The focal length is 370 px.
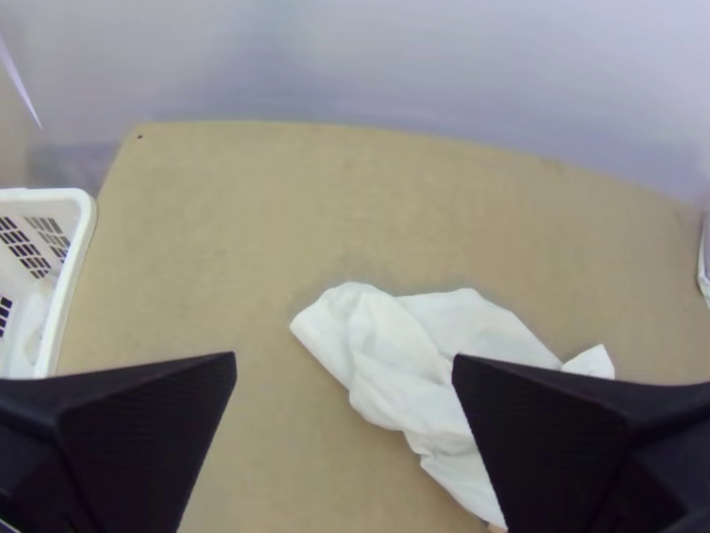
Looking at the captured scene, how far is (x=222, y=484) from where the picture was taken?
253 millimetres

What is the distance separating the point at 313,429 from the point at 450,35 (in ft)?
1.672

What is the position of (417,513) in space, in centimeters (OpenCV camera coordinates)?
(5.5, 21.0, 25.8)

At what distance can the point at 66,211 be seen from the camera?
1.179ft

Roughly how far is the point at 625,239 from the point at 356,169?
15.47 inches

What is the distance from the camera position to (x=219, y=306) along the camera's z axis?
32.3 cm

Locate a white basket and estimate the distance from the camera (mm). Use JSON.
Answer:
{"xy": [81, 216], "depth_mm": 336}

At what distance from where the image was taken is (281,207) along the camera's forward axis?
0.378 m

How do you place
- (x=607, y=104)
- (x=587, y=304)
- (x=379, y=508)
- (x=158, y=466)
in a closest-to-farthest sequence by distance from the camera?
(x=158, y=466) < (x=379, y=508) < (x=587, y=304) < (x=607, y=104)

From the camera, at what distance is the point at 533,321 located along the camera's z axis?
349 mm

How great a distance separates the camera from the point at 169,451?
65 millimetres

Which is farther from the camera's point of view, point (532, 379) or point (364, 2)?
point (364, 2)

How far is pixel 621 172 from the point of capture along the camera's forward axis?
0.599 meters

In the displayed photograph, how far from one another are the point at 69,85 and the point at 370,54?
546 mm

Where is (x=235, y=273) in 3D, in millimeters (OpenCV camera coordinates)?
(-115, 7, 340)

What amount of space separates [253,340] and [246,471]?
4.63 inches

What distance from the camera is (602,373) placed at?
31.0 cm

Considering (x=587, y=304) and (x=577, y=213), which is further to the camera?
(x=577, y=213)
